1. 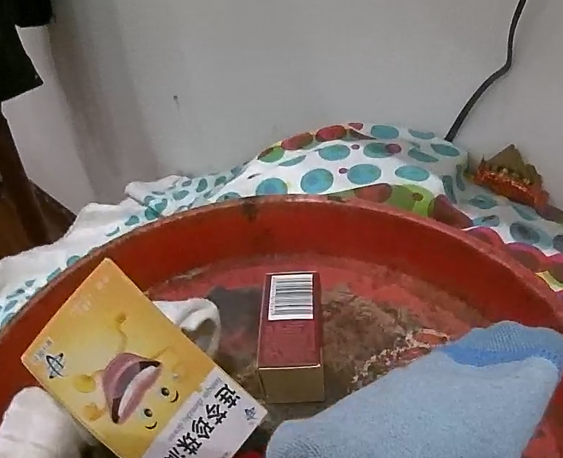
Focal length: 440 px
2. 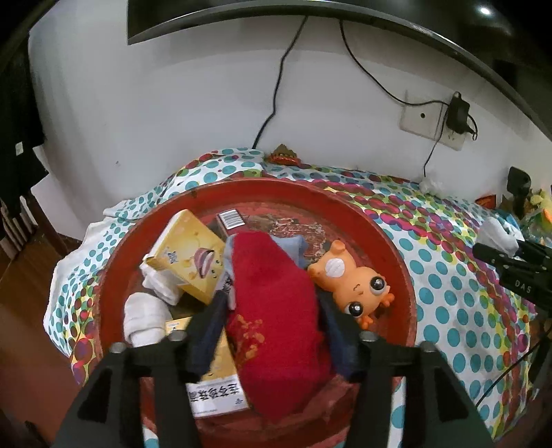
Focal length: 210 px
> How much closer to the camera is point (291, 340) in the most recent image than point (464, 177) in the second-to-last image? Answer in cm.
24.9cm.
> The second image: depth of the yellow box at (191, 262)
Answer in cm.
16.0cm.
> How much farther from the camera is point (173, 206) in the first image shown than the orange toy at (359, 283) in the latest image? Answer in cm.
44.2cm.
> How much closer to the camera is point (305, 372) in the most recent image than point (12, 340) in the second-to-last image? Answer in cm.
12.7cm.
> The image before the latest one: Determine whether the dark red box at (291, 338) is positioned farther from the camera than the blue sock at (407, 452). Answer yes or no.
Yes.
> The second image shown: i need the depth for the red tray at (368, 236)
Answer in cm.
23.9cm.
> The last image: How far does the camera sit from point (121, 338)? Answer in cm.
15.3cm.
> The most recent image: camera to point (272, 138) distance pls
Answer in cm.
40.0cm.
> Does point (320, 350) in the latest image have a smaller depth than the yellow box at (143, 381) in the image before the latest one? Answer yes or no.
Yes.
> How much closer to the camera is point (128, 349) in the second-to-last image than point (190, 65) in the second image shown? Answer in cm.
14.9cm.
